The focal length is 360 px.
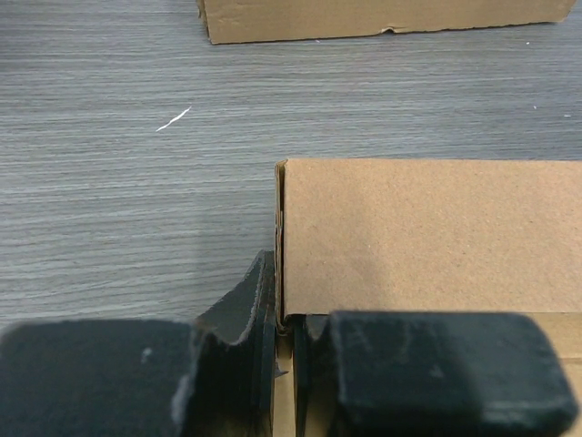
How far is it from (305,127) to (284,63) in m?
0.053

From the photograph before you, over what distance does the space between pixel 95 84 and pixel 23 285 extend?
12.8 centimetres

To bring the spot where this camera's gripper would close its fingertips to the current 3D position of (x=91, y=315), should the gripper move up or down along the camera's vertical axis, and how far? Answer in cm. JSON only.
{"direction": "down", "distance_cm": 2.9}

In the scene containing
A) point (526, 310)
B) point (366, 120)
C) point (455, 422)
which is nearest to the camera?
point (455, 422)

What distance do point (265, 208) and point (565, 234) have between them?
0.138 meters

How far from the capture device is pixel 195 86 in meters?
0.227

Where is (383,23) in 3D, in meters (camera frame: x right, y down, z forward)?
(0.062, -0.134, 0.241)

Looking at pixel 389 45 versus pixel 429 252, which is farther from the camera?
pixel 389 45

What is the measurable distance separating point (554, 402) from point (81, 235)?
0.207 meters

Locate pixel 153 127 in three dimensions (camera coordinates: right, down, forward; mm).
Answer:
(-84, -56, 214)

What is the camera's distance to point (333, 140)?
218 mm

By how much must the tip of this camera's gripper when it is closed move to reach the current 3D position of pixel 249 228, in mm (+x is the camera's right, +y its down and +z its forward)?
(-20, -14, 45)

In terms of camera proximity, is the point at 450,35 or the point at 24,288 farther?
the point at 450,35

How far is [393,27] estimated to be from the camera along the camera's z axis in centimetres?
24.5

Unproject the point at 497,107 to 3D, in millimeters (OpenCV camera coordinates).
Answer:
(137, -74, 234)

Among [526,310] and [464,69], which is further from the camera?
[464,69]

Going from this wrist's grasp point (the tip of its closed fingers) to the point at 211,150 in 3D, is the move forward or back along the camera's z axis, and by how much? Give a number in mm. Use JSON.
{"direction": "forward", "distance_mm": 62}

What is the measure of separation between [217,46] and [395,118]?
12.8cm

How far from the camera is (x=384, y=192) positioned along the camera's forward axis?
0.100 metres

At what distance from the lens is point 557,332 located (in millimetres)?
90

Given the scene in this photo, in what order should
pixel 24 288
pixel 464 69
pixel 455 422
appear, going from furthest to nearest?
pixel 464 69, pixel 24 288, pixel 455 422

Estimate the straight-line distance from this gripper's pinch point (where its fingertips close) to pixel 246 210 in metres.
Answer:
0.059

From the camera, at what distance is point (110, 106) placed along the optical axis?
8.57 inches

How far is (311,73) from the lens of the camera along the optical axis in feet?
0.773

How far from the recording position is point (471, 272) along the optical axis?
0.087m

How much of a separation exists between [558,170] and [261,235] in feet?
0.435

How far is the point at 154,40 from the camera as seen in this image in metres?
0.239
